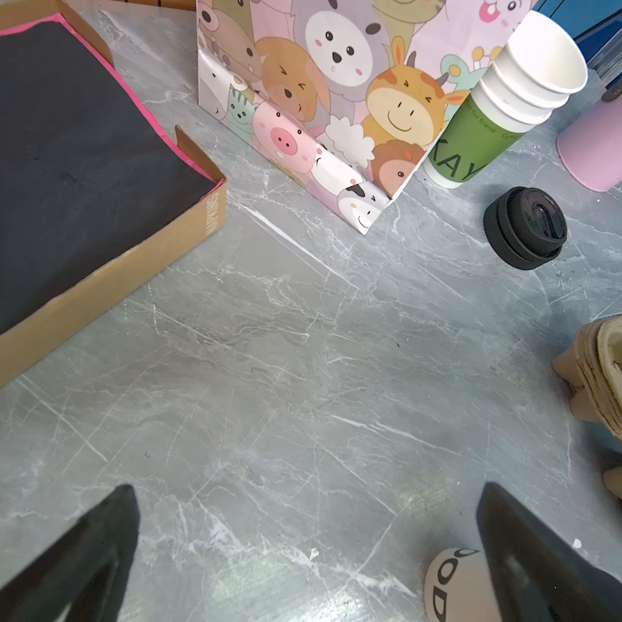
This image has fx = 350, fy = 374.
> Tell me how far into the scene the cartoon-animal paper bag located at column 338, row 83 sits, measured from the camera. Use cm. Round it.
Approximately 25 centimeters
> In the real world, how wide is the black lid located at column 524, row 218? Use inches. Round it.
Approximately 3 inches
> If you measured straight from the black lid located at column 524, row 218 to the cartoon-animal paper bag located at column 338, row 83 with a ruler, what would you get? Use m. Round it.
Approximately 0.26 meters
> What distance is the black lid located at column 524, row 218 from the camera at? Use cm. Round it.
Approximately 38 centimeters
